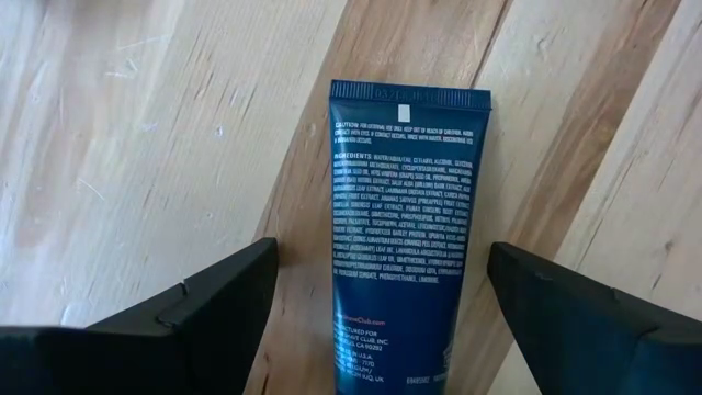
Along the viewing direction, how far away is the dark blue tube at column 407, row 209 (inches)? Number only.
3.6
If you measured straight from the spot at column 236, row 371 to the spot at column 132, row 311 with a ruler, what would you get (inches)? Number only.
1.1
the spot at column 132, row 311 further than 5 in from cam
No
Tell me the distance from the camera to the spot at column 338, row 41. (in inches) Number only.
4.0
More than 9 in between the camera and the spot at column 658, row 271?
No
Depth check: is the spot at column 117, row 47 in front of the spot at column 236, row 371 from the camera's point of view?
No
Need depth of the spot at column 392, row 199 from the camera. (in inches) Number only.
3.6
